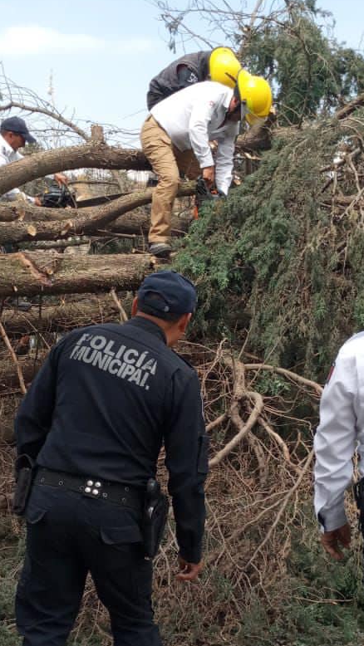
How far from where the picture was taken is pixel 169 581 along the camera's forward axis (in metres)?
4.89

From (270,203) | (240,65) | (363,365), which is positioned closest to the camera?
(363,365)

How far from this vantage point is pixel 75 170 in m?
8.35

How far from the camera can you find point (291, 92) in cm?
846

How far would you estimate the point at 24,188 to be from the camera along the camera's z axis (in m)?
9.89

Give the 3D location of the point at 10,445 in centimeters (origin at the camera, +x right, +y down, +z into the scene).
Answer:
(-119, 85, 665)

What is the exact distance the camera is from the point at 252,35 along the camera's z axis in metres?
8.63

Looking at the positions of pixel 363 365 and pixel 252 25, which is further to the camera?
pixel 252 25

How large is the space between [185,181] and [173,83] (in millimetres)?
780

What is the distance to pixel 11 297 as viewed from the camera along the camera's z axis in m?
6.98

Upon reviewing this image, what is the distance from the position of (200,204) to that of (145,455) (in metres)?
4.09

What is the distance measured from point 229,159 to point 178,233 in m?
0.70

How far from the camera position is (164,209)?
7.46 m

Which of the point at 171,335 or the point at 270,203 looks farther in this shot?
the point at 270,203

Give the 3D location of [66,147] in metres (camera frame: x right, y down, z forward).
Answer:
(-0.92, -1.38, 7.83)

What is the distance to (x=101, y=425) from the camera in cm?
359

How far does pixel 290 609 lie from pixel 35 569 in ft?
6.02

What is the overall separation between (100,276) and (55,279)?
1.14 feet

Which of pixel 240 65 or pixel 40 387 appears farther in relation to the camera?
pixel 240 65

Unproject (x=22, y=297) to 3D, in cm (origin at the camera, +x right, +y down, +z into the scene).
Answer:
(-116, -18, 713)

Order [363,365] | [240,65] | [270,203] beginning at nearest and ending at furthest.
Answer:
1. [363,365]
2. [270,203]
3. [240,65]

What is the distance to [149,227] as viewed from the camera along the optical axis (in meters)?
8.21

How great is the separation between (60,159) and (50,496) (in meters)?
4.41
